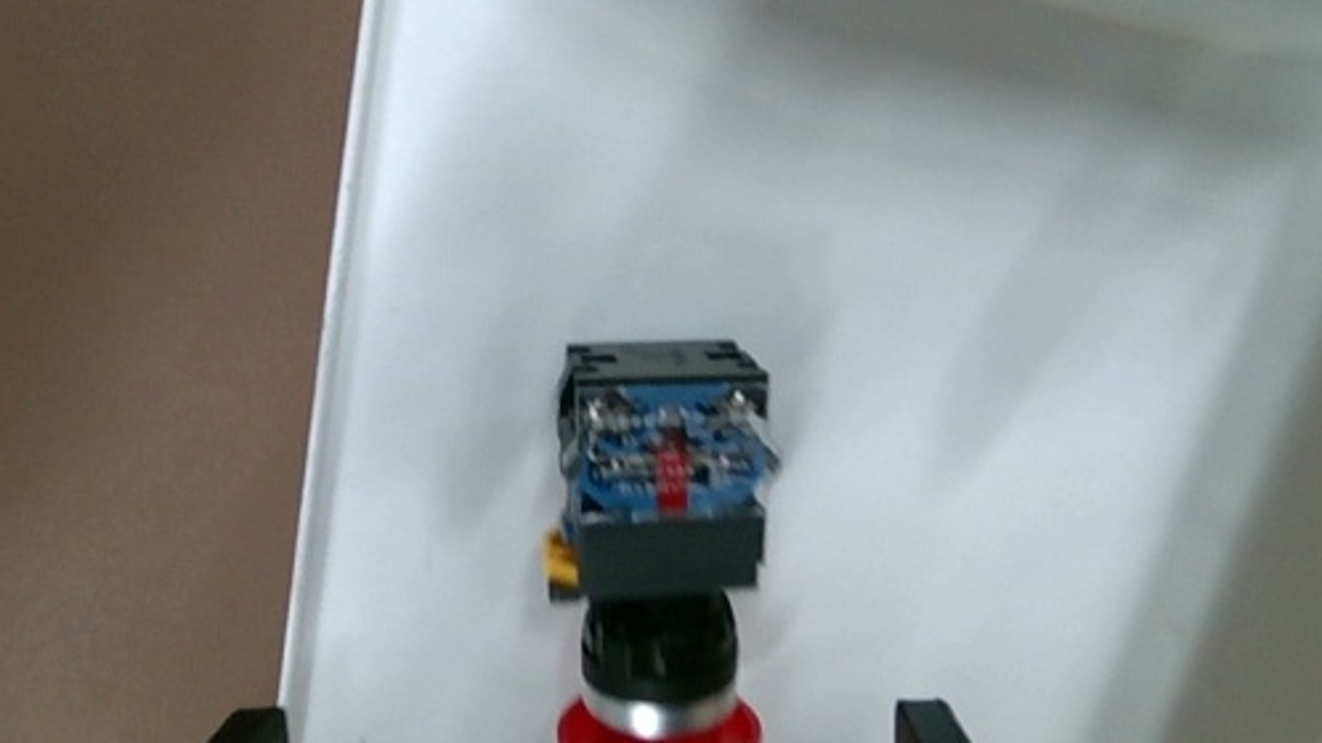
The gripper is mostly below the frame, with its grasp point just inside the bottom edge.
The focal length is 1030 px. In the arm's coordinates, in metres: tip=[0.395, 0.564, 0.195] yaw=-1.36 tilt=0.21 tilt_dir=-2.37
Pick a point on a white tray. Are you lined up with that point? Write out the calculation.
White tray: pixel (1089, 200)
Going straight down, the gripper lands at: (584, 626)
Offset right in the picture ≈ 0.110 m
Offset up in the picture ≈ 0.071 m
Picture right, in the arm's axes = (cos(yaw), sin(yaw)) = (cos(-1.36), sin(-1.36)) = (0.209, -0.978)
Picture up, in the arm's axes = (-sin(yaw), cos(yaw)) = (0.978, 0.209)
Move = offset right · picture right + offset up · picture up = 0.110 · (0.209, -0.978) + 0.071 · (0.978, 0.209) = (0.092, -0.093) m
New position = tip + move = (0.395, 0.564) + (0.092, -0.093) = (0.487, 0.471) m
Distance to move = √(0.092² + (-0.093)²) = 0.131 m
Lined up (within 0.02 m)? 0.131 ≥ 0.02, so no
